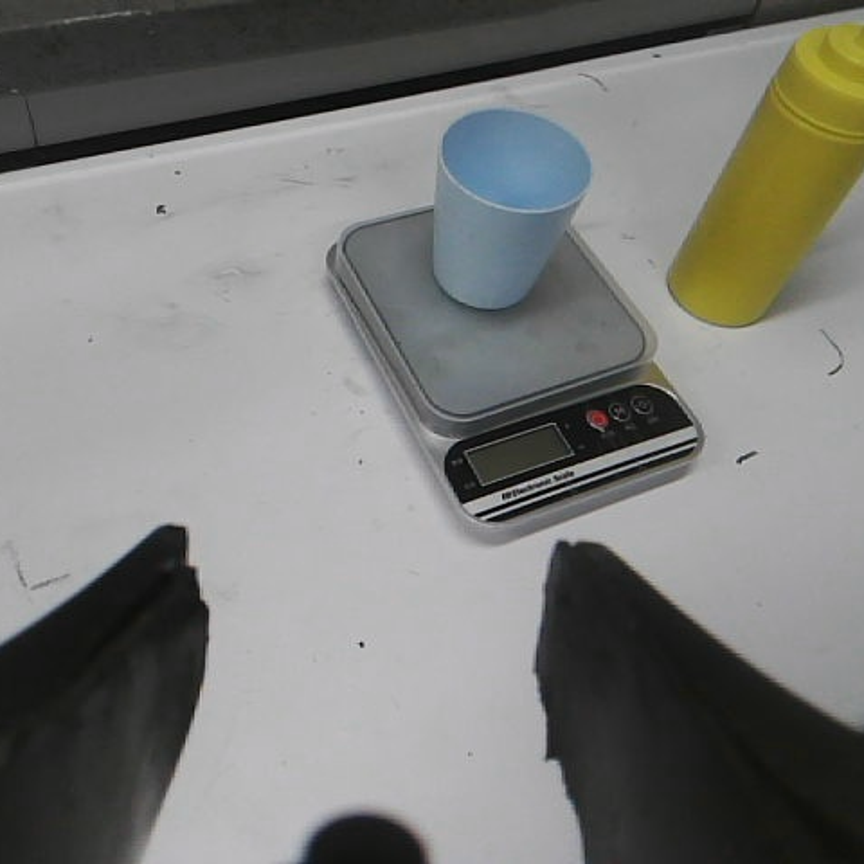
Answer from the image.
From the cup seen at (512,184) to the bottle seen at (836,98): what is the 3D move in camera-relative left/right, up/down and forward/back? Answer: Right by 147 mm, up by 31 mm, back by 37 mm
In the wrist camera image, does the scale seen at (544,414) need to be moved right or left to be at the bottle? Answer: Right
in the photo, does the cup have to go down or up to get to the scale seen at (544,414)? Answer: Down
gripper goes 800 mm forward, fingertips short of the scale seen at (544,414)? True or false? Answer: False
